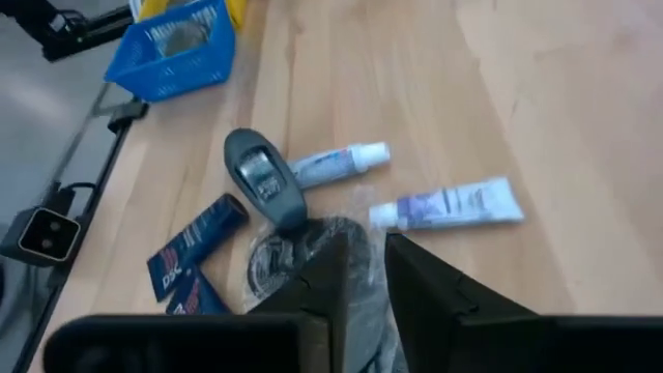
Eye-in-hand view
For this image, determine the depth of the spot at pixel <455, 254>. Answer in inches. about 9.3 inches
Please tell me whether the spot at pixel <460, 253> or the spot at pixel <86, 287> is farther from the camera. the spot at pixel <86, 287>
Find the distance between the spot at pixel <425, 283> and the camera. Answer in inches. about 2.8 inches
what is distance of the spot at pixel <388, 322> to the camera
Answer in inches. about 8.1 inches
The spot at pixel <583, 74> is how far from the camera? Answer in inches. about 10.7 inches
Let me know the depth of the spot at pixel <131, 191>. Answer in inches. about 14.3 inches
